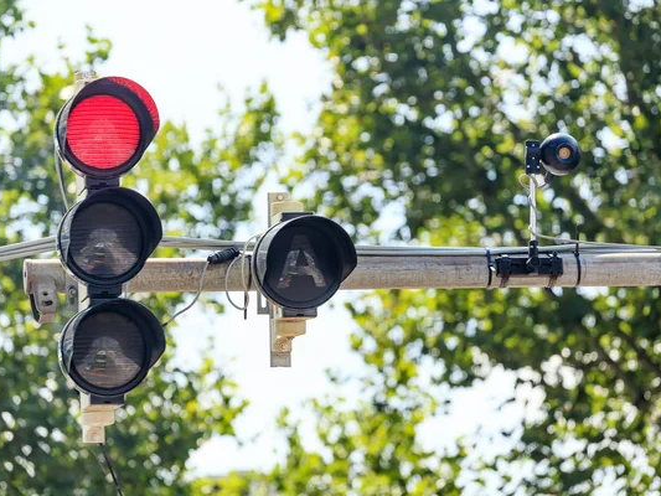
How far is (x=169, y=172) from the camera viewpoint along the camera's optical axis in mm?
40503

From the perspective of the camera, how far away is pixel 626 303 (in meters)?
35.6

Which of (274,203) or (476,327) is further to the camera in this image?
(476,327)

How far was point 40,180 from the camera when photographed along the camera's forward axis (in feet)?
117

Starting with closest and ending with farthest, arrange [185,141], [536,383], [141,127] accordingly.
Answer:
[141,127] < [536,383] < [185,141]

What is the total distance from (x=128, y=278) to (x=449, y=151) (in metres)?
23.5

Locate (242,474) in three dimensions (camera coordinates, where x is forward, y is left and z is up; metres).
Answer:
(49.95, 1.45, -3.73)

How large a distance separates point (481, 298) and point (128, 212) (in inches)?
984

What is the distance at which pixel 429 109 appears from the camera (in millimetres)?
35341

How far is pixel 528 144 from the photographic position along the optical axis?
14471mm

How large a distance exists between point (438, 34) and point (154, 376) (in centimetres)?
575

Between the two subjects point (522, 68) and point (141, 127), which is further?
point (522, 68)

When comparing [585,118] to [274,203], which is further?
[585,118]

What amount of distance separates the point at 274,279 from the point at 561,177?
2155 cm

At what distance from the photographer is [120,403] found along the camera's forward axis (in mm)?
12390

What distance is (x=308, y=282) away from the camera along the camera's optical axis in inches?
496

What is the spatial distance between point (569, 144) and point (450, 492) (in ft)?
70.8

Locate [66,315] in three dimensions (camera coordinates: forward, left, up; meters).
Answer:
(33.81, 2.94, -0.75)

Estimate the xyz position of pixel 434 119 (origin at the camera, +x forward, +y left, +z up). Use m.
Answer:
(35.52, -1.22, 1.50)

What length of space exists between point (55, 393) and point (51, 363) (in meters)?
0.35

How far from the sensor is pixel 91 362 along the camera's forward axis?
39.9 feet

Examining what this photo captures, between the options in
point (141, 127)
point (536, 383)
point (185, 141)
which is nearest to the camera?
point (141, 127)

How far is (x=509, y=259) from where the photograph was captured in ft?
47.5
